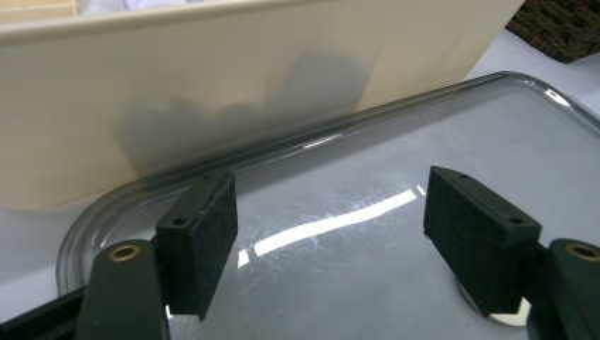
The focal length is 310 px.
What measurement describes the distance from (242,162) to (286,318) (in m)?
0.072

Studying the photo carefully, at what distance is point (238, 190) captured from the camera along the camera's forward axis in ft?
0.462

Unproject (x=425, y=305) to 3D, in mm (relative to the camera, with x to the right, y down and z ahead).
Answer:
(49, 53, 121)

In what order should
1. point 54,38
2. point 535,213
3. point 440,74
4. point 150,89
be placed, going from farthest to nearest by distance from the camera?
point 440,74 → point 535,213 → point 150,89 → point 54,38

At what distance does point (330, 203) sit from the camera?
143 mm

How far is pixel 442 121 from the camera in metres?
0.187

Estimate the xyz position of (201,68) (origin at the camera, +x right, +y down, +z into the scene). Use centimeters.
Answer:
(-3.3, -3.4, 10.2)

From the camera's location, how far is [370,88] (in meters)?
0.161

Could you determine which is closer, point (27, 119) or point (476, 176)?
point (27, 119)

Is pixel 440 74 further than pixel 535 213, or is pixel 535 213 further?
pixel 440 74

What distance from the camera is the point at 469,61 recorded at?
0.631 ft

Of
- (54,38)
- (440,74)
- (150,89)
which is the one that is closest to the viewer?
(54,38)

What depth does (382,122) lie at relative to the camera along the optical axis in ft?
0.587

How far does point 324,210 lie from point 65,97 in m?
0.103

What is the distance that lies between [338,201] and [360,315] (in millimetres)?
49

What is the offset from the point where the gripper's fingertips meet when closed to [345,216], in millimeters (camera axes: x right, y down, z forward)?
(11, 13, 27)

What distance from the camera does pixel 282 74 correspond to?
12.3 cm

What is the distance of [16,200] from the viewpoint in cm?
11.2

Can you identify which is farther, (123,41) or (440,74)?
(440,74)

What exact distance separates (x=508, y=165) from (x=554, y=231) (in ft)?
0.135

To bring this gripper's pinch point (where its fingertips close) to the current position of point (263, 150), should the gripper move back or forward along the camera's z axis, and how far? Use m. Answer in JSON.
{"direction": "forward", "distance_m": 0.038}

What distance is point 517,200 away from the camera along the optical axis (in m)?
0.158

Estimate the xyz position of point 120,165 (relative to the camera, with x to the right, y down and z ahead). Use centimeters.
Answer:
(-7.1, -0.2, 12.0)

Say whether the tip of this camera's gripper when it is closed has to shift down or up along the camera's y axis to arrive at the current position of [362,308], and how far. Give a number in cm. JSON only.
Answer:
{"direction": "down", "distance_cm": 4.5}

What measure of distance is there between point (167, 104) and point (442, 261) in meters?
0.127

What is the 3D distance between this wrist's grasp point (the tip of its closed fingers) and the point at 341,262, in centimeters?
3.4

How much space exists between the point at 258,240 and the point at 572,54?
286 millimetres
